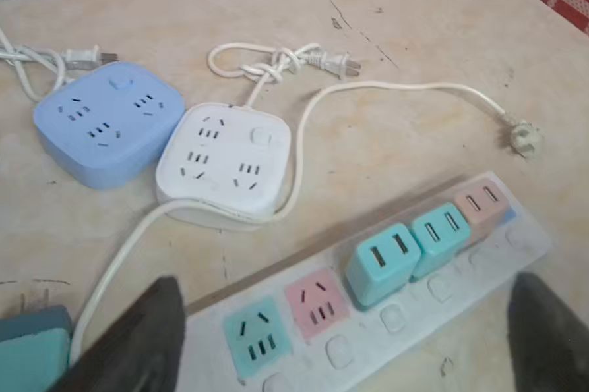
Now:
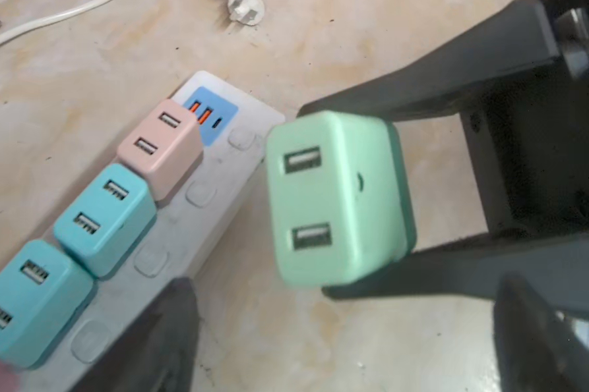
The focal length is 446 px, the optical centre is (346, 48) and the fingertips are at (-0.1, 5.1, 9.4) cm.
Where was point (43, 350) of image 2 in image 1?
[373, 301]
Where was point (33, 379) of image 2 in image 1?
[356, 317]
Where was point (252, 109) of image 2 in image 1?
[528, 221]
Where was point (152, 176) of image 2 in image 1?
[473, 227]
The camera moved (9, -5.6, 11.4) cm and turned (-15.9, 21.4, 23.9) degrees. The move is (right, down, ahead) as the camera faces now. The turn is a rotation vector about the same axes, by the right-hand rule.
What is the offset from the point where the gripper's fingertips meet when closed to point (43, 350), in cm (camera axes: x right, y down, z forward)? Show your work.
Same point in image 1: (373, 301)
Lens distortion: small
Corrected for the turn = (373, 301) rotated by (15.9, -21.4, -23.9) degrees = (281, 164)
Parallax in x = 281 - 43 = 238 px
Pixels from centre = 281 - 346 = -65 px
Depth = (focal length · move right - pixels from centre · move ahead) / parallax = (446 · 9 - (-65) · 11.4) / 238 = (4014 - (-741)) / 238 = 4755 / 238 = 20.0 cm
Right of the camera ≈ -13.6 cm
Down from the camera ≈ 12.7 cm
From the fingertips = (right, down, depth) - fingertips = (-13.6, 12.7, 20.0) - (-0.1, 5.1, 9.4) = (-13.5, 7.6, 10.6) cm
Between the fingers? no
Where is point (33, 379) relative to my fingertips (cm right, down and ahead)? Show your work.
Same point in image 1: (356, 317)
Lens distortion: small
Corrected for the turn = (356, 317) rotated by (15.9, -21.4, -23.9) degrees = (273, 184)
Parallax in x = 273 - 33 = 240 px
Pixels from centre = 273 - 346 = -73 px
Depth = (focal length · move right - pixels from centre · move ahead) / parallax = (446 · 9 - (-73) · 11.4) / 240 = (4014 - (-832.2)) / 240 = 4846.2 / 240 = 20.2 cm
Right of the camera ≈ -14.2 cm
Down from the camera ≈ 14.1 cm
From the fingertips = (right, down, depth) - fingertips = (-14.2, 14.1, 20.2) - (-0.1, 5.1, 9.4) = (-14.1, 9.0, 10.8) cm
Between the fingers? no
